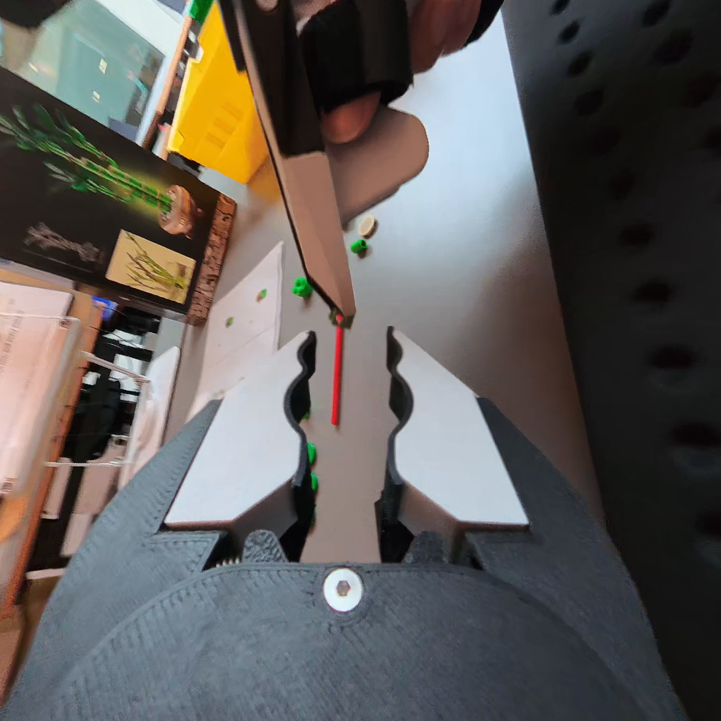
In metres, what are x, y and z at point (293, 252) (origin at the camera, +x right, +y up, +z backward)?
(-0.067, 0.107, -0.324)

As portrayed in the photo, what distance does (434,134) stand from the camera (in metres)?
0.220

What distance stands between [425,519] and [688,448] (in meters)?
0.077

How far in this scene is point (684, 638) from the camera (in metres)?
0.082

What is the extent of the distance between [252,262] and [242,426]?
0.349 metres

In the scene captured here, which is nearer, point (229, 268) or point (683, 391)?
point (683, 391)

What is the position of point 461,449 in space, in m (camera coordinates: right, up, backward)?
(0.024, -0.021, -0.079)

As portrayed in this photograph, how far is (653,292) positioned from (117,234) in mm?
492

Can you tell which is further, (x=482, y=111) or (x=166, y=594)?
(x=482, y=111)

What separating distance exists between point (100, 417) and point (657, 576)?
1.803 meters

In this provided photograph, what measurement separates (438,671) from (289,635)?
0.020 m

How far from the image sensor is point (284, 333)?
294 millimetres

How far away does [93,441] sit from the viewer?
1378 mm

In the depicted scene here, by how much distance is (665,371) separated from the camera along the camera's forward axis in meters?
0.096

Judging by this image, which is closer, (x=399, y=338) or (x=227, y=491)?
(x=227, y=491)

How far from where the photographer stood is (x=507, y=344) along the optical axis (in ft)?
0.494

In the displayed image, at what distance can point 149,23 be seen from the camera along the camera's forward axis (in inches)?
184.61

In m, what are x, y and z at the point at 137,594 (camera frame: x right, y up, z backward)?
(-0.036, -0.038, -0.052)

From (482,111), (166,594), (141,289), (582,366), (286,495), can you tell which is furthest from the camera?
(141,289)

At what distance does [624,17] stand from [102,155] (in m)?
0.489

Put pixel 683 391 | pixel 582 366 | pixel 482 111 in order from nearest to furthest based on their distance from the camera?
pixel 683 391
pixel 582 366
pixel 482 111

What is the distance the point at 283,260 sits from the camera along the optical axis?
335 millimetres

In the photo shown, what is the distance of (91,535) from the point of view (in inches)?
2.37
